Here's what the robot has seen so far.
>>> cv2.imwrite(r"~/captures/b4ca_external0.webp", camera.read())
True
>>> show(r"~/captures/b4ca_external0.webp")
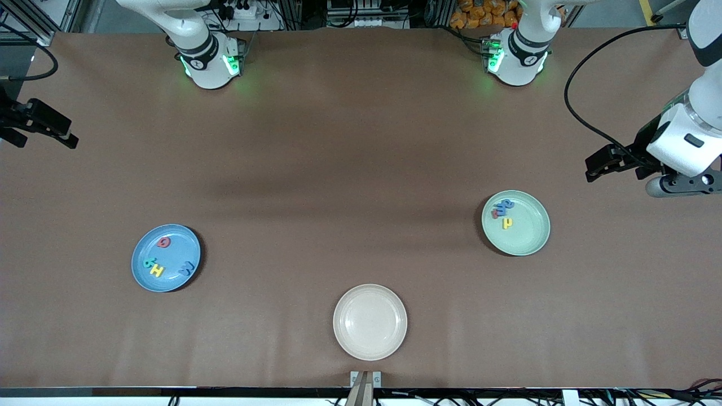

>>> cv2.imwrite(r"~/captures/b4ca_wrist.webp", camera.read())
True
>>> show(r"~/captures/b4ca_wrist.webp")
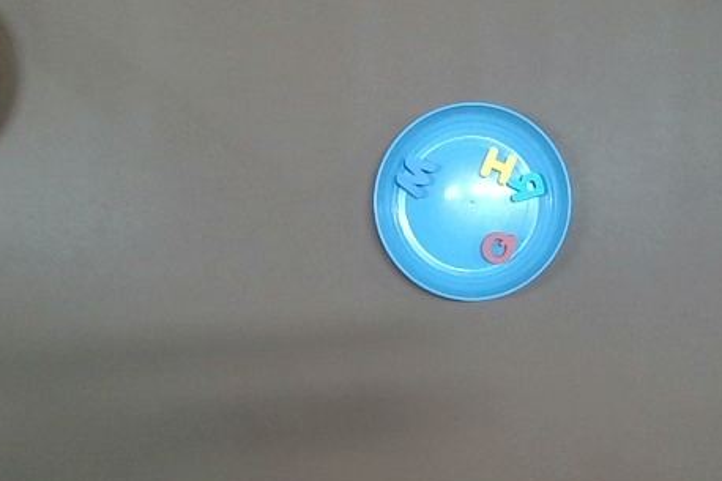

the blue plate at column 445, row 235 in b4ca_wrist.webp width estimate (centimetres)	19.9
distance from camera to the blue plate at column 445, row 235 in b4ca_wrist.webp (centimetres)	63.5
